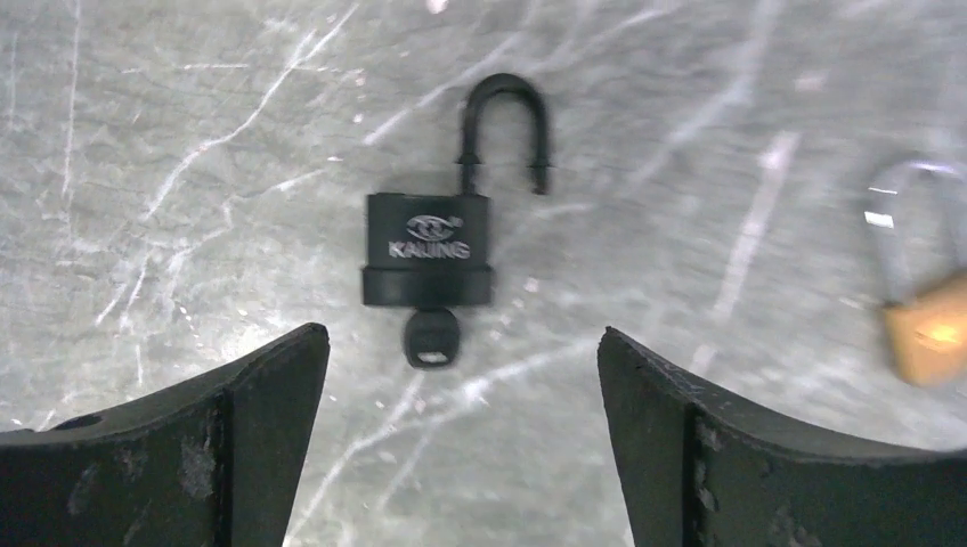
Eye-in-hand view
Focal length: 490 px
Q1. What distance is the yellow padlock located at (925, 318) from the camera at (inches)? Use a full sentence.
A1. Measured from the camera, the yellow padlock located at (925, 318) is 9.8 inches away.

Q2. How big is the sideways gap from the hand to the yellow padlock located at (925, 318), and which way (inches)? Use a full sentence.
A2. Seen from the wrist camera, the yellow padlock located at (925, 318) is offset from the fingertips by 9.2 inches right.

Q3. Tell me the sideways offset of the black KAIJING padlock located at (428, 272) relative to the end effector. (Unit: inches) Use a full sentence.
A3. The side offset from the fingertips to the black KAIJING padlock located at (428, 272) works out to 0.7 inches left.

Q4. Would the gripper still be short of the black KAIJING padlock located at (428, 272) after advancing 1 inch in the direction it points? True or false?
A4. True

